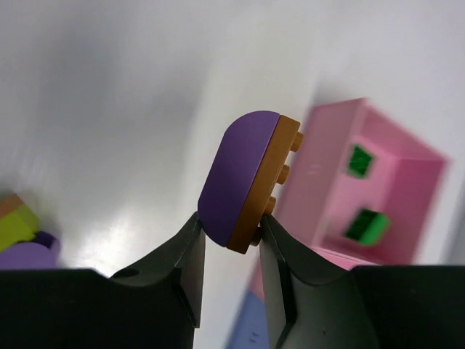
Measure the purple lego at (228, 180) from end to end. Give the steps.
True size: about 5.8 cm
Opposite edges: (207, 234), (257, 111)
Apparent size = sqrt((257 - 207)^2 + (234 - 111)^2) = 133 px
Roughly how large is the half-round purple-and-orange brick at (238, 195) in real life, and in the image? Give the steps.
True size: about 6.2 cm
Opposite edges: (218, 243), (273, 112)
Apparent size = sqrt((273 - 218)^2 + (243 - 112)^2) = 142 px
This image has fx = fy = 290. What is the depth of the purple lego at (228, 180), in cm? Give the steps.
Depth = focal length * true size / apparent size = 290 * 5.8 / 133 = 12.6 cm
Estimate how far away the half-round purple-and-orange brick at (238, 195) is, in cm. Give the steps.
Depth = focal length * true size / apparent size = 290 * 6.2 / 142 = 12.7 cm
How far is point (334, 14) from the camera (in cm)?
32.7
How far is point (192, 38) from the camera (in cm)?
26.2
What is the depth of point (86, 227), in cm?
24.3
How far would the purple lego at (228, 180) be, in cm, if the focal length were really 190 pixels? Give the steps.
Depth = focal length * true size / apparent size = 190 * 5.8 / 133 = 8.3 cm
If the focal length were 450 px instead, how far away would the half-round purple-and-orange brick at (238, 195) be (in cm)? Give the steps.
Depth = focal length * true size / apparent size = 450 * 6.2 / 142 = 19.6 cm
